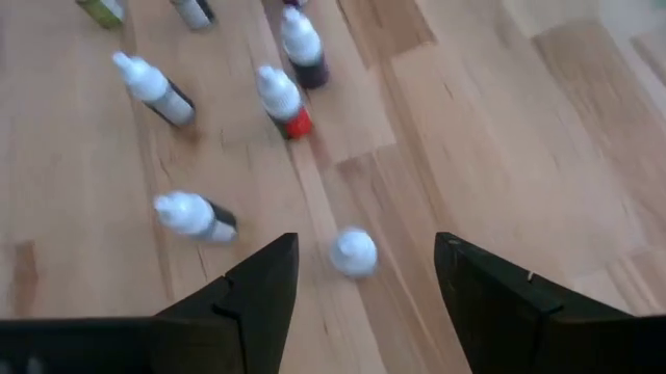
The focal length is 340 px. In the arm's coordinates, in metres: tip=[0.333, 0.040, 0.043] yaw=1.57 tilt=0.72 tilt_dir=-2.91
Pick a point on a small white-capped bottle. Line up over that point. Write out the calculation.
Small white-capped bottle: at (352, 249)
Where the gripper would land: (372, 251)
Gap right in the image ≈ -0.006 m
Gap up in the image ≈ -0.001 m
Image right, in the arm's axes = (cos(yaw), sin(yaw)) = (cos(1.57), sin(1.57)) = (0.001, 1.000)
Image up, in the arm's axes = (-sin(yaw), cos(yaw)) = (-1.000, 0.001)
Move = gap right · image right + gap up · image up = -0.006 · (0.001, 1.000) + (-0.001) · (-1.000, 0.001) = (0.001, -0.006) m
New position = tip + move = (0.333, 0.040) + (0.001, -0.006) = (0.334, 0.034) m
Length of the move = √(0.001² + (-0.006)²) = 0.006 m
Lined up to begin with (within 0.02 m)? 0.006 < 0.02, so yes
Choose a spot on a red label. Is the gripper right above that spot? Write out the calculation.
Red label: at (299, 126)
Where the gripper would land: (372, 251)
Gap right in the image ≈ -0.036 m
Gap up in the image ≈ 0.067 m
Image right, in the arm's axes = (cos(yaw), sin(yaw)) = (cos(1.57), sin(1.57)) = (0.001, 1.000)
Image up, in the arm's axes = (-sin(yaw), cos(yaw)) = (-1.000, 0.001)
Move = gap right · image right + gap up · image up = -0.036 · (0.001, 1.000) + 0.067 · (-1.000, 0.001) = (-0.067, -0.036) m
New position = tip + move = (0.333, 0.040) + (-0.067, -0.036) = (0.266, 0.004) m
Length of the move = √((-0.067)² + (-0.036)²) = 0.076 m
Lined up (within 0.02 m)? 0.076 ≥ 0.02, so no
